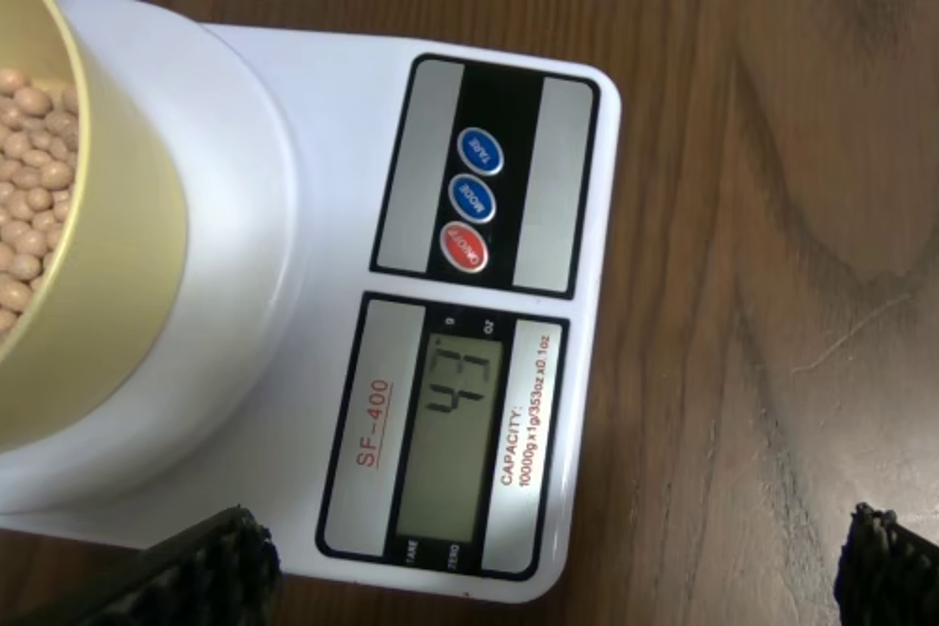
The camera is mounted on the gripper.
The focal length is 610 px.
**Question:** Along the approach direction, how far is the display seen at column 458, row 383 past the fingertips? In m, please.
**Answer:** 0.068 m along the approach axis.

**Question:** Guess how far the scale seen at column 351, row 400 is from the lens. In m, please.
**Answer:** It's 0.158 m away.

**Question:** Relative to the gripper, where exactly is the bowl seen at column 89, row 328: left/right, above/below, ahead/behind? In m, please.
**Answer:** Shift 0.090 m to the left, 0.023 m up and 0.034 m forward.

**Question:** If the gripper were to line up with the display seen at column 458, row 383, would it shift left or right?
**Answer:** Should be left.

**Question:** How far do I shift left or right to line up with the scale seen at column 351, row 400? In m, please.
**Answer:** I'd say 0.054 m to the left.

